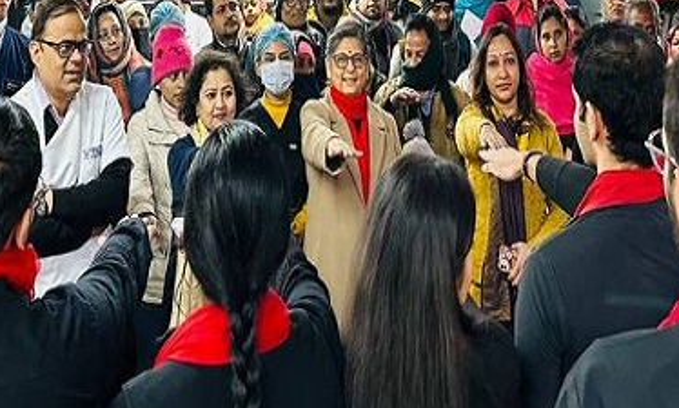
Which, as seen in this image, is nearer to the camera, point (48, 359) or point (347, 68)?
point (48, 359)

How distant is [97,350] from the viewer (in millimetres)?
2204

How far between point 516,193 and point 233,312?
102 inches

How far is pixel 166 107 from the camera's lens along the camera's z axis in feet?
15.9

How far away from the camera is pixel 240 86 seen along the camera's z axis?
186 inches

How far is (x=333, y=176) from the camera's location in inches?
188

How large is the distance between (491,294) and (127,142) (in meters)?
1.32

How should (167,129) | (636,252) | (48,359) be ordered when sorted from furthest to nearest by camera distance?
(167,129) > (636,252) > (48,359)

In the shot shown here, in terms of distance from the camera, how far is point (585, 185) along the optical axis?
10.8ft

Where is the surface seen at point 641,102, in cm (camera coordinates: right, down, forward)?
(58, -19, 262)

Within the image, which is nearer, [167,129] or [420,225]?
[420,225]

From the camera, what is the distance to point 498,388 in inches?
90.0

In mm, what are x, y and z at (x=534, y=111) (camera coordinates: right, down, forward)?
(709, -337, 5000)

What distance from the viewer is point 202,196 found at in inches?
85.6

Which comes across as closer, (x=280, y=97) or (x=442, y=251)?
(x=442, y=251)

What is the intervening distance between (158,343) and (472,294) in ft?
4.86

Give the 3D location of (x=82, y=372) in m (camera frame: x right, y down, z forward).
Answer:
(-0.41, 0.27, 2.17)

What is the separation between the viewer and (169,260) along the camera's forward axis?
4.01 m

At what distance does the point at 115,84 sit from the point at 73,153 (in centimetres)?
190

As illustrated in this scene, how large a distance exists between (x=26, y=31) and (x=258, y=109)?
297 centimetres

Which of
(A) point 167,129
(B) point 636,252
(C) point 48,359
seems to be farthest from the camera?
(A) point 167,129

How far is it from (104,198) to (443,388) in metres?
1.51

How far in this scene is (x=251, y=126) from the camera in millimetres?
2312
